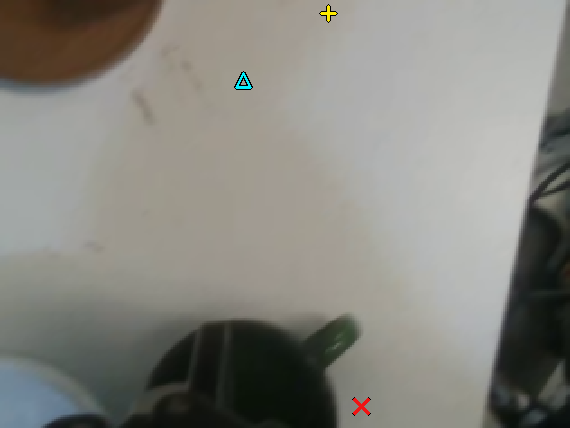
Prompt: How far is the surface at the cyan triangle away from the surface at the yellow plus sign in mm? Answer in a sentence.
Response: distance from the surface at the cyan triangle to the surface at the yellow plus sign is roughly 64 mm

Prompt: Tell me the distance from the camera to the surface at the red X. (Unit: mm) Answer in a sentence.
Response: Seen from the camera, the surface at the red X lies at a depth of 438 mm.

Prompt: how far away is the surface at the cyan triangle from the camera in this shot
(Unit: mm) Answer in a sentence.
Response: The surface at the cyan triangle appears at a camera distance of 450 mm.

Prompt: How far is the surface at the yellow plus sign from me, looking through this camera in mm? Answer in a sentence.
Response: In camera coordinates, the surface at the yellow plus sign has a depth of 451 mm.

